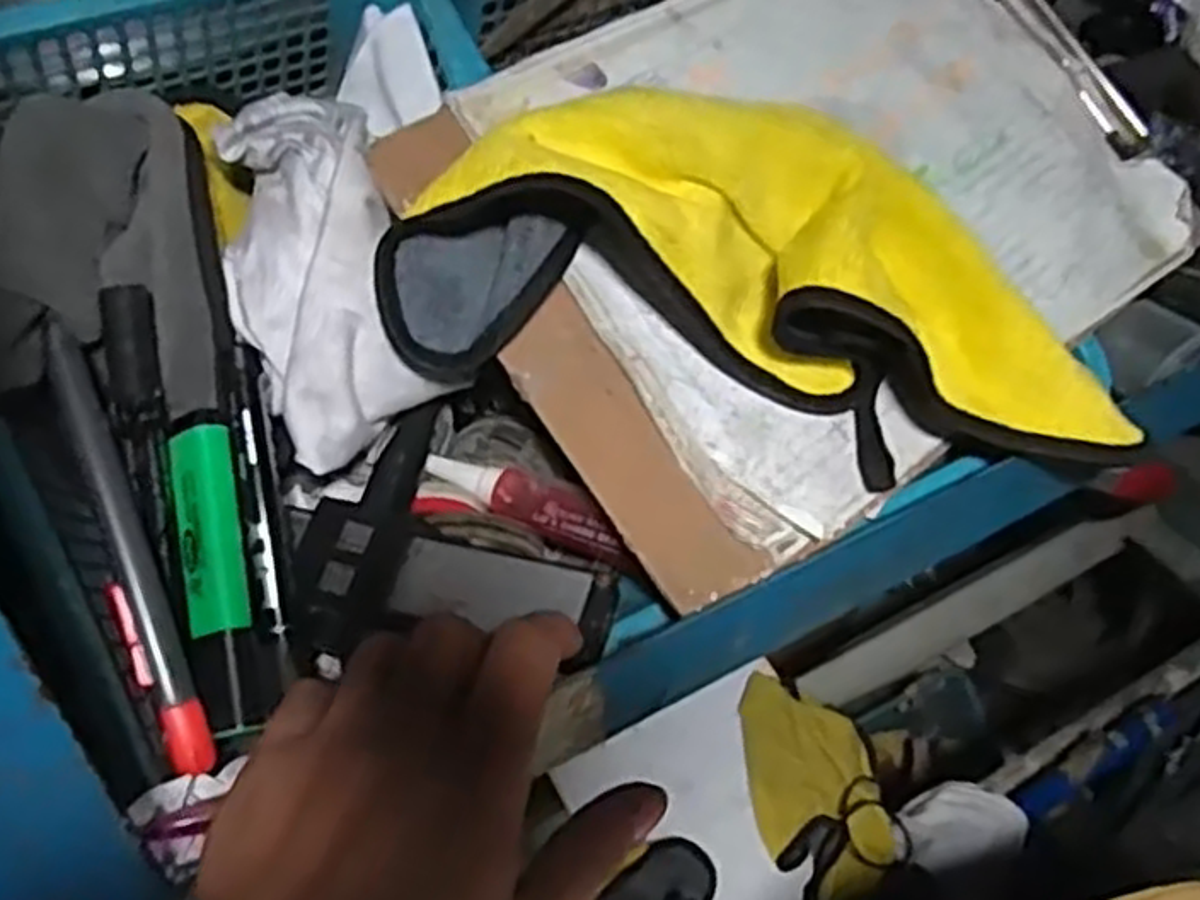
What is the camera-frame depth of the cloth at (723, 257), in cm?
40.8
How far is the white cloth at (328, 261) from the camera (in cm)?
40.0
